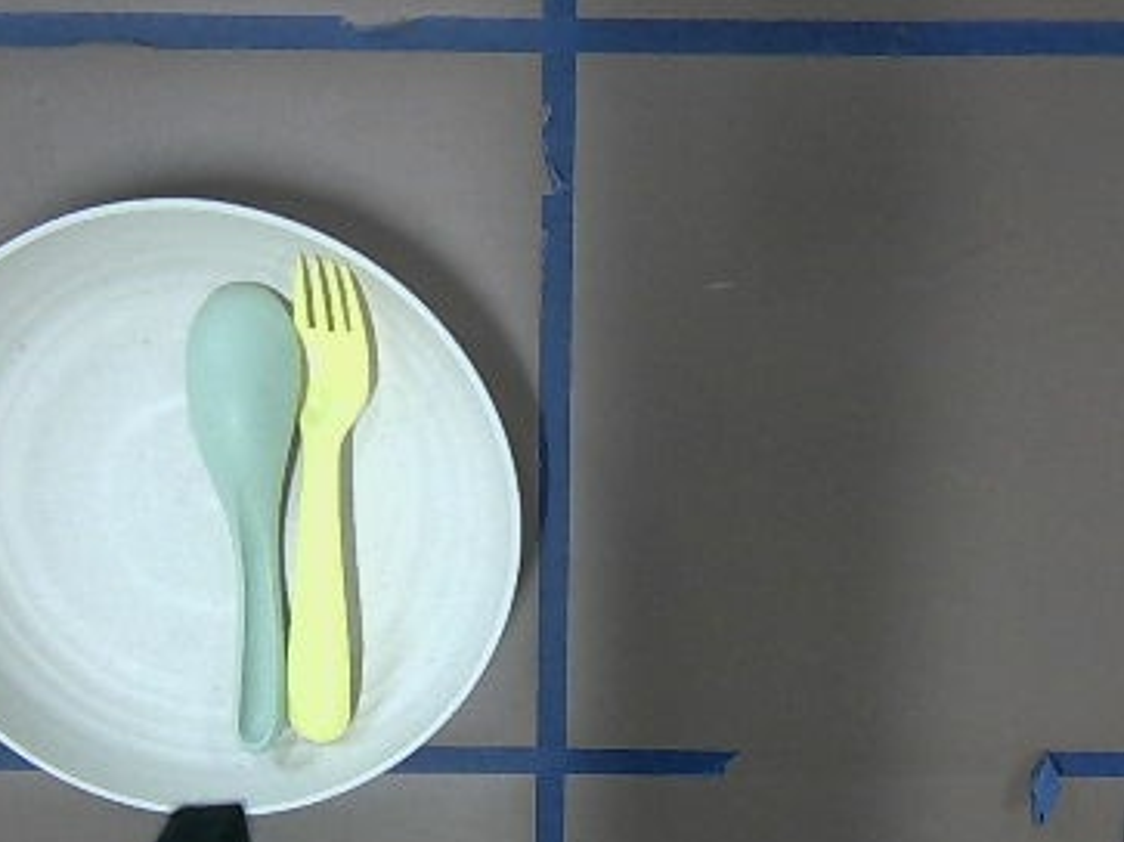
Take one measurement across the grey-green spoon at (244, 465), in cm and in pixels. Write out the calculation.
Physical size ≈ 15.1 cm
Edge pixels: (244, 283), (244, 744)
Size in the image = 744 − 283 = 461 px
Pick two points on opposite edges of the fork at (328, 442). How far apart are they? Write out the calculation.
Physical size ≈ 15.7 cm
Edge pixels: (324, 741), (332, 261)
Size in the image = √((332 − 324)² + (741 − 261)²) = 480 px
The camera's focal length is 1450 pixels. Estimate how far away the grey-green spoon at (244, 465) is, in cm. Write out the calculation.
Depth = focal length × physical size / size in the image = 1450 × 15.1 / 461 = 47.5 cm
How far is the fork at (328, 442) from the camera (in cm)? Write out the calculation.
Depth = focal length × physical size / size in the image = 1450 × 15.7 / 480 = 47.4 cm
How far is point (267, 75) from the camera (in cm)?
43.3
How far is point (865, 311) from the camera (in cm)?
45.2
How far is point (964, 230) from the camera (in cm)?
44.4
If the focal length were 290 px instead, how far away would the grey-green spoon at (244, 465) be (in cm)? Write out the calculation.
Depth = focal length × physical size / size in the image = 290 × 15.1 / 461 = 9.5 cm
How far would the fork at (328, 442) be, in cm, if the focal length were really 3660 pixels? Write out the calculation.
Depth = focal length × physical size / size in the image = 3660 × 15.7 / 480 = 119.7 cm
